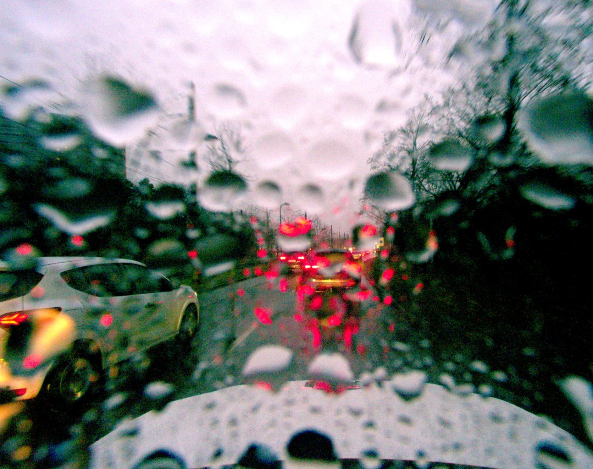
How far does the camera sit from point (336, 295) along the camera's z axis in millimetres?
9903

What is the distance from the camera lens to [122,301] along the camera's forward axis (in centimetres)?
443

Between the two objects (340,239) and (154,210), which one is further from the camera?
(154,210)

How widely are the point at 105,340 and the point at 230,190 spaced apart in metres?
17.0

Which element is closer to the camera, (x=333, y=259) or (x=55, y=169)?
(x=333, y=259)

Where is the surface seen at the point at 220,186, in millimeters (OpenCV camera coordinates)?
(-4213, -2648, 20334)

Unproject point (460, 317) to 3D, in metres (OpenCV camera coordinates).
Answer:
(3.05, 1.52, 6.02)

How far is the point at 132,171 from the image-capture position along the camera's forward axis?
1070 centimetres

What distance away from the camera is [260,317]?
26.0 feet

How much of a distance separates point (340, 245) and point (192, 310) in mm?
5453

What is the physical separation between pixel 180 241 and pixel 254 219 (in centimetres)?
2021

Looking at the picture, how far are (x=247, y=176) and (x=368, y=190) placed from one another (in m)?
11.6

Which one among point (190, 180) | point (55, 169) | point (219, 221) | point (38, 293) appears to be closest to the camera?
point (38, 293)

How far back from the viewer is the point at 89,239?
46635 mm

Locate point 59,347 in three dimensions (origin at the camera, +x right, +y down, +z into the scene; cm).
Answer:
(-216, 103, 335)

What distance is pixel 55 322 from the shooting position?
11.0 ft

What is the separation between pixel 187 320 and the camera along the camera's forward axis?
5.94 metres

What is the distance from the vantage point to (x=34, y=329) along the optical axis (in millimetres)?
3150

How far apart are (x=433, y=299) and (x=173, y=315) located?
6.14 meters

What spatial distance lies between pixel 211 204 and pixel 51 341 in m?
40.5

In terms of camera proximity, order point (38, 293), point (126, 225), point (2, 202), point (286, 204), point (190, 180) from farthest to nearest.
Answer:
1. point (286, 204)
2. point (2, 202)
3. point (190, 180)
4. point (126, 225)
5. point (38, 293)

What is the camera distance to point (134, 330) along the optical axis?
4.56 meters

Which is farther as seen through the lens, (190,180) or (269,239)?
(269,239)
